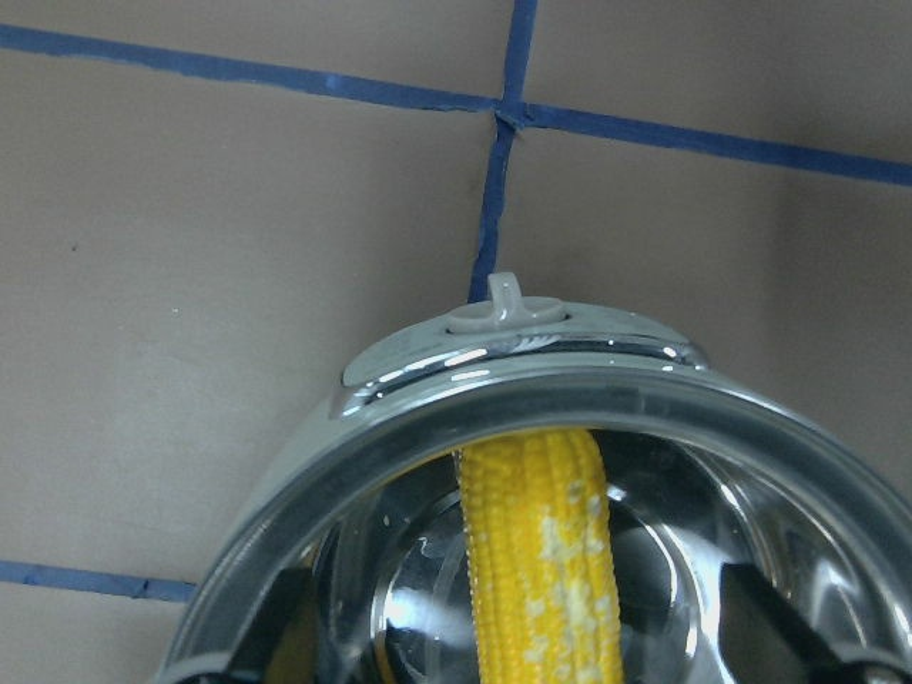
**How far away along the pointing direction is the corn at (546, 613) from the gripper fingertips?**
Roughly 5.3 cm.

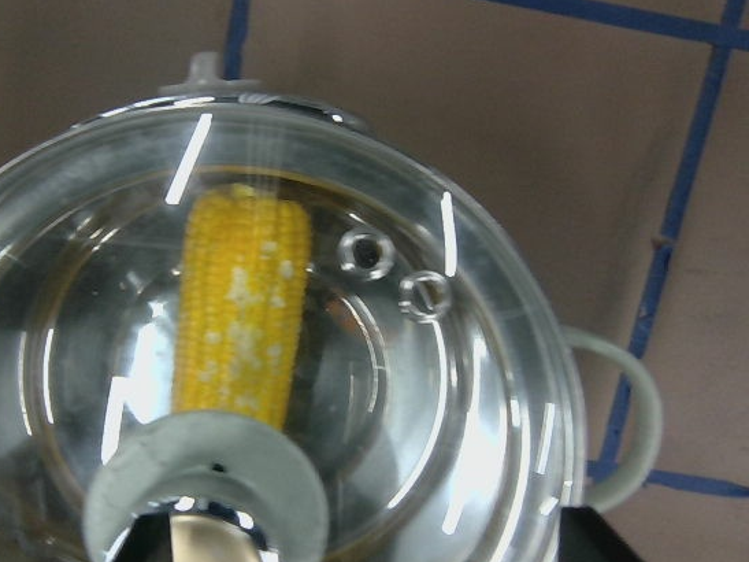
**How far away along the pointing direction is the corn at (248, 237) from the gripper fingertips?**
Roughly 9.0 cm.

